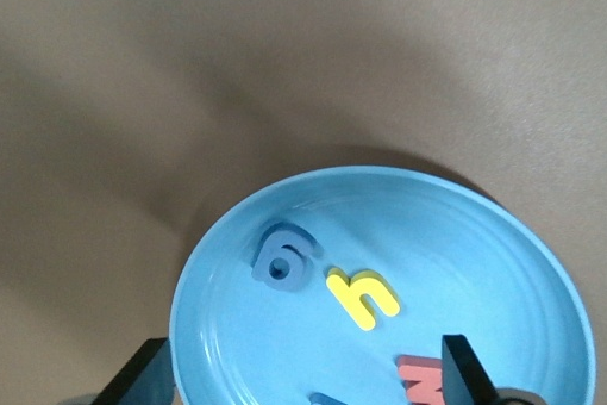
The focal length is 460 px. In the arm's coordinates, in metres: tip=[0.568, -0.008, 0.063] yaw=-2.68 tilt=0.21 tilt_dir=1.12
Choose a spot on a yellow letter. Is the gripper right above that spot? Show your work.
Yellow letter: pixel (368, 282)
Spot straight below the gripper: (334, 270)
Offset right in the image ≈ 0.017 m
Offset up in the image ≈ -0.005 m
Image right, in the arm's axes = (cos(yaw), sin(yaw)) = (cos(-2.68), sin(-2.68)) = (-0.895, -0.445)
Image up, in the arm's axes = (-sin(yaw), cos(yaw)) = (0.445, -0.895)
Move = offset right × image right + offset up × image up = 0.017 × (-0.895, -0.445) + (-0.005) × (0.445, -0.895) = (-0.017, -0.003) m
New position = tip + move = (0.568, -0.008) + (-0.017, -0.003) = (0.551, -0.011) m
Length of the move = √((-0.017)² + (-0.003)²) = 0.017 m
Lined up (within 0.02 m)? 0.017 < 0.02, so yes
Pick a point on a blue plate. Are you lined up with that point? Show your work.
Blue plate: pixel (257, 348)
Spot straight below the gripper: (334, 270)
Offset right in the image ≈ -0.042 m
Offset up in the image ≈ -0.048 m
Image right, in the arm's axes = (cos(yaw), sin(yaw)) = (cos(-2.68), sin(-2.68)) = (-0.895, -0.445)
Image up, in the arm's axes = (-sin(yaw), cos(yaw)) = (0.445, -0.895)
Move = offset right × image right + offset up × image up = -0.042 × (-0.895, -0.445) + (-0.048) × (0.445, -0.895) = (0.016, 0.062) m
New position = tip + move = (0.568, -0.008) + (0.016, 0.062) = (0.584, 0.054) m
Length of the move = √(0.016² + 0.062²) = 0.064 m
Lined up (within 0.02 m)? 0.064 ≥ 0.02, so no
